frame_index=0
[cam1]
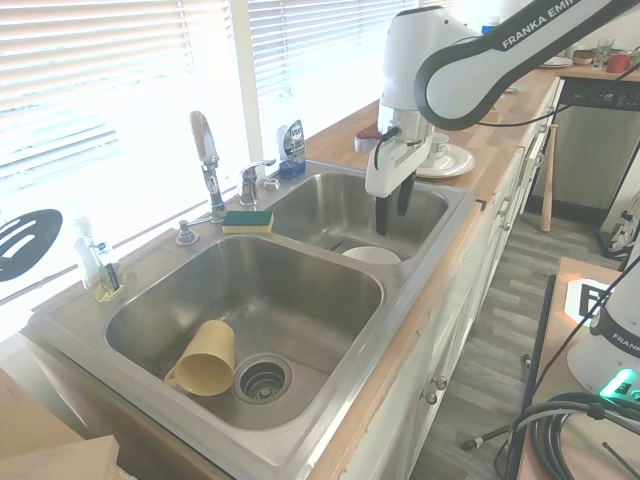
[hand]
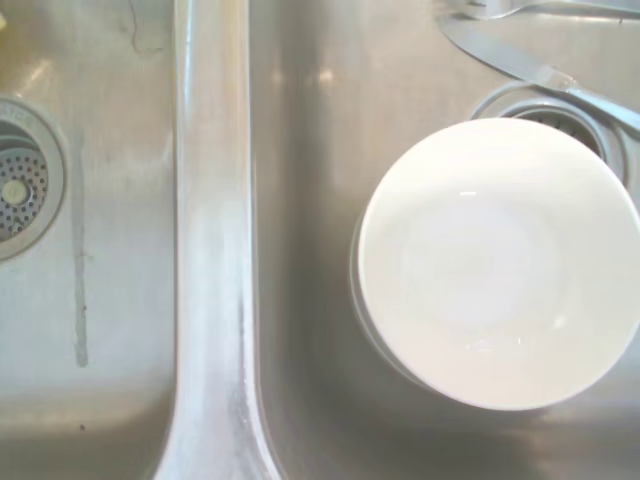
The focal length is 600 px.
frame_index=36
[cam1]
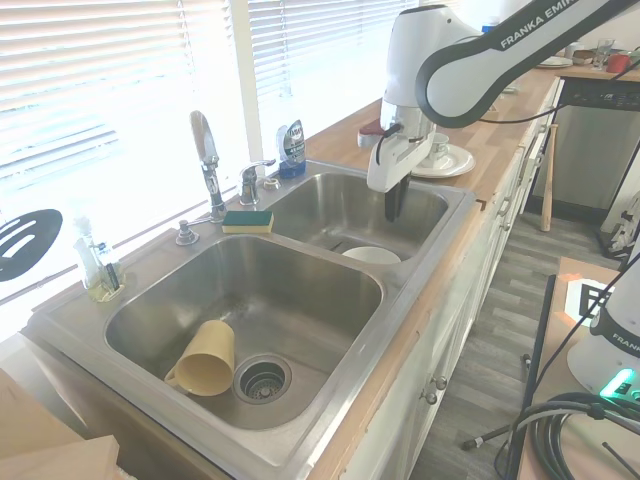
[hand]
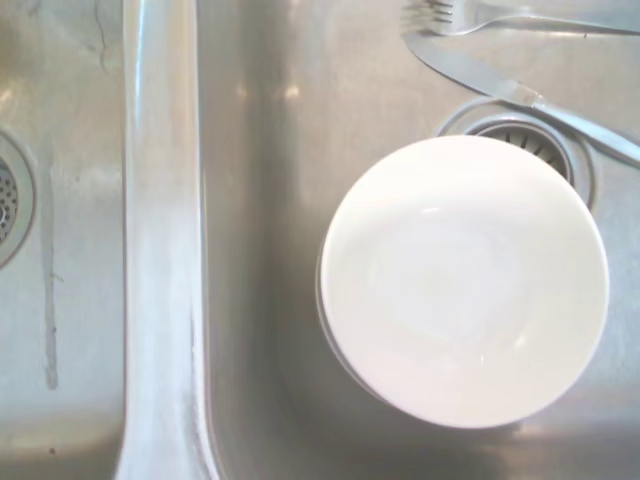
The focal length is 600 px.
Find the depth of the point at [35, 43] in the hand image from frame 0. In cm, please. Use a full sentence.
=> Relative to the camera, the point at [35, 43] in the hand image from frame 0 sits at a depth of 42.8 centimeters.
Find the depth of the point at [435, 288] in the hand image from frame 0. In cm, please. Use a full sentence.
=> The distance from the camera to the point at [435, 288] in the hand image from frame 0 is 34.0 centimeters.
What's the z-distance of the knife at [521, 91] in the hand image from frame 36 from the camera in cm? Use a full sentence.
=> The knife at [521, 91] in the hand image from frame 36 is at a depth of 43.5 centimeters.
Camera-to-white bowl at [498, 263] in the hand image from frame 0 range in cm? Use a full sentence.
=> The white bowl at [498, 263] in the hand image from frame 0 is at a depth of 34.3 centimeters.
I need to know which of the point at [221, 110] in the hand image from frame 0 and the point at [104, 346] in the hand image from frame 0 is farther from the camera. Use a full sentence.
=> Of the pair the point at [221, 110] in the hand image from frame 0 and the point at [104, 346] in the hand image from frame 0, the one farther out is the point at [104, 346] in the hand image from frame 0.
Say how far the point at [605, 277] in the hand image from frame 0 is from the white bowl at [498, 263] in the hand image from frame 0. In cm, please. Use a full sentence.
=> The white bowl at [498, 263] in the hand image from frame 0 lies at a distance from the point at [605, 277] in the hand image from frame 0 of about 5.6 centimeters.
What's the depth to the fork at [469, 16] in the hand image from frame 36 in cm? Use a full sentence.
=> The camera sees the fork at [469, 16] in the hand image from frame 36 at a depth of 43.7 centimeters.
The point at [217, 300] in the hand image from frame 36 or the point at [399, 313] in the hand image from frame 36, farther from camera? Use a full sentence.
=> Measured from the camera, the farther of the point at [217, 300] in the hand image from frame 36 and the point at [399, 313] in the hand image from frame 36 is the point at [399, 313] in the hand image from frame 36.
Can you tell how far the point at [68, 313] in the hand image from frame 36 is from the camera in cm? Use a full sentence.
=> Seen from the camera, the point at [68, 313] in the hand image from frame 36 lies at a depth of 41.7 centimeters.
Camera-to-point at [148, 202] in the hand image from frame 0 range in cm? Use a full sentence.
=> From the look of it, the point at [148, 202] in the hand image from frame 0 is 42.2 centimeters from the camera.
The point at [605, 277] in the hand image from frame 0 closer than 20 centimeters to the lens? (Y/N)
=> N
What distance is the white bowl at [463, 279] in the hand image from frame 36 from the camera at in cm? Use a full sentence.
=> Seen from the camera, the white bowl at [463, 279] in the hand image from frame 36 lies at a depth of 34.6 centimeters.
